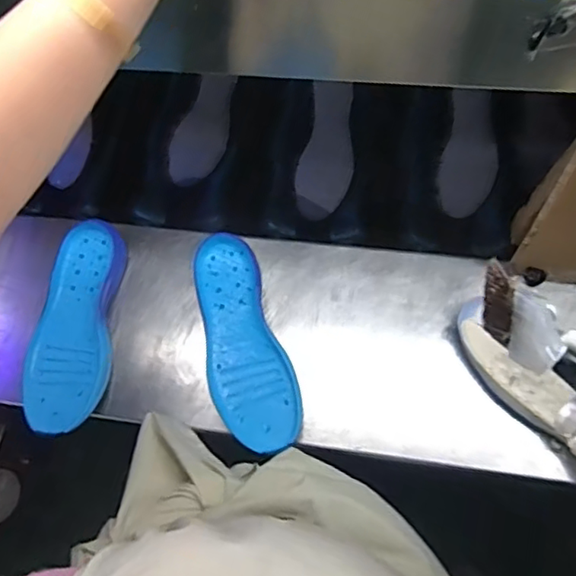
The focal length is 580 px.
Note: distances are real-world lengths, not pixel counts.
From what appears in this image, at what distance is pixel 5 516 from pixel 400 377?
0.549m

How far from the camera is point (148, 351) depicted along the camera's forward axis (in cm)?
71.2

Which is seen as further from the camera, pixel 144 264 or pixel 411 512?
pixel 144 264

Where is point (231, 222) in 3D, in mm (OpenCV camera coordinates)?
(-82, -98, 830)

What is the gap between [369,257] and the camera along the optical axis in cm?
73.0

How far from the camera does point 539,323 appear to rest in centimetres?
31.4

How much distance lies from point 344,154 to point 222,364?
332 millimetres

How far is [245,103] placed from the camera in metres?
0.815

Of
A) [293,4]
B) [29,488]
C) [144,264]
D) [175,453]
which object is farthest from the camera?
[29,488]

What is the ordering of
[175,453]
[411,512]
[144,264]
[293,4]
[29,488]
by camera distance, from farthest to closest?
[29,488], [144,264], [293,4], [411,512], [175,453]

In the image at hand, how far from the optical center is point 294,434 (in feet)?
2.151

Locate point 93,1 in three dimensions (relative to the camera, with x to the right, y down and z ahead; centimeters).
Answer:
(-9.7, -14.2, 26.5)

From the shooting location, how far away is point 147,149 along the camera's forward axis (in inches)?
32.57

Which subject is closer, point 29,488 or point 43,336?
point 43,336

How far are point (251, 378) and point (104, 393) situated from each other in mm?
177

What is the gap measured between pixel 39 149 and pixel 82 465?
69.2 cm

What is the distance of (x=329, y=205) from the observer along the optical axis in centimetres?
80.4

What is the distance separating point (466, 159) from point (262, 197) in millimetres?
287

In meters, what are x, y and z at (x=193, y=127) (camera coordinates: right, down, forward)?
(-0.141, -0.239, 0.825)

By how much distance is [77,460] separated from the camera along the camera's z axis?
0.879 meters

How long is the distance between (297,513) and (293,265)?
330mm

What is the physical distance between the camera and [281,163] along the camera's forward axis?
0.808 metres
